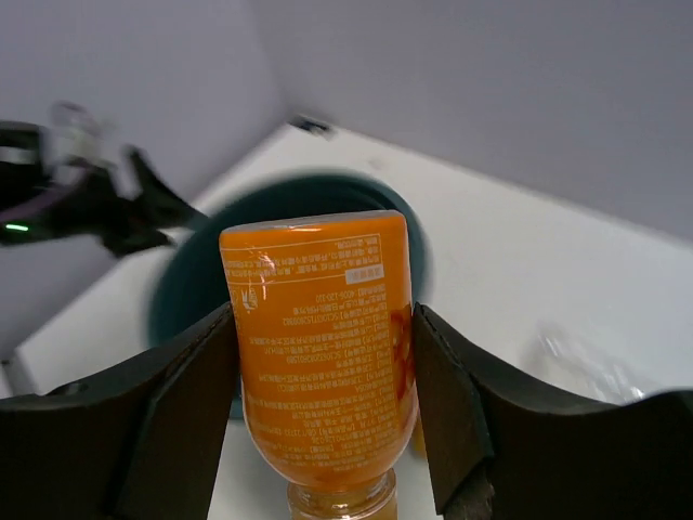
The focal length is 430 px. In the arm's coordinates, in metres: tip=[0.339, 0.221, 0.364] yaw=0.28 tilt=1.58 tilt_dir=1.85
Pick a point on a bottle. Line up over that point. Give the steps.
Bottle: at (321, 284)
Where the gripper would land: (328, 313)
Offset right in the picture ~ 0.007 m
Offset up in the picture ~ -0.009 m (as if seen from straight overhead; perspective puts the point's pixel above the landing spot)
Picture right, in the arm's axes = (cos(yaw), sin(yaw)) = (cos(0.28), sin(0.28)) = (0.961, 0.276)
Picture up, in the arm's axes = (-sin(yaw), cos(yaw)) = (-0.276, 0.961)
Move = offset right * picture right + offset up * picture up = 0.007 * (0.961, 0.276) + (-0.009) * (-0.276, 0.961) = (0.009, -0.007) m
Goal = tip + move = (0.339, 0.221) + (0.009, -0.007) = (0.348, 0.214) m
Length of the move = sqrt(0.009**2 + (-0.007)**2) = 0.011 m
Lined up to begin with (within 0.02 m)? 0.011 < 0.02, so yes
